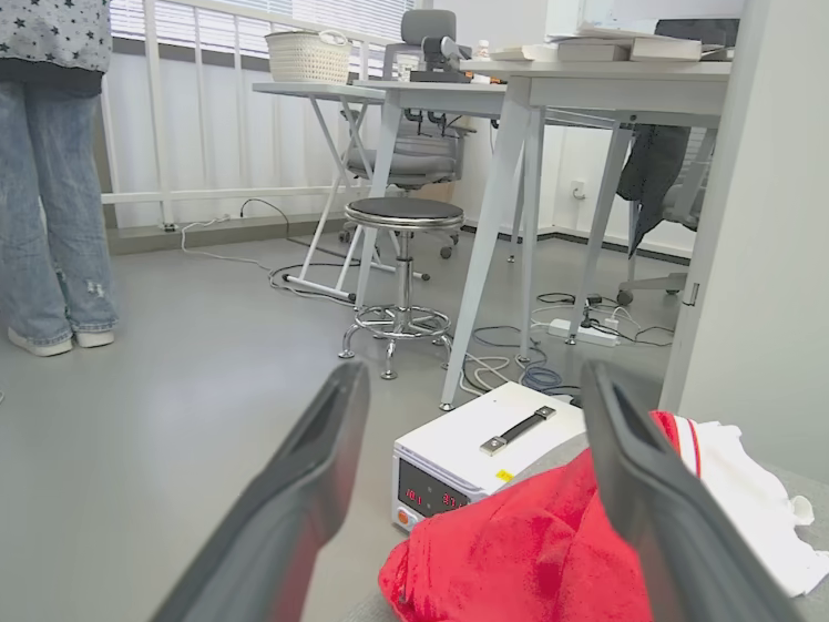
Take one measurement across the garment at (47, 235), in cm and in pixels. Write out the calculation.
True span ~ 64.0 cm
Endpoints: (14, 84), (69, 336)
Span in the image = sqrt((69 - 14)**2 + (336 - 84)**2) = 258 px
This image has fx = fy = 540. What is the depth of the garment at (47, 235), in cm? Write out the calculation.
Depth = focal length * true span / span in the image = 540 * 64.0 / 258 = 134.0 cm
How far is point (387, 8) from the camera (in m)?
3.115
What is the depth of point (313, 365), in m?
1.521
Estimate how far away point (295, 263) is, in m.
2.567
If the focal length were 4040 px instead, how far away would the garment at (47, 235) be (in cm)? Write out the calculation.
Depth = focal length * true span / span in the image = 4040 * 64.0 / 258 = 1002.2 cm
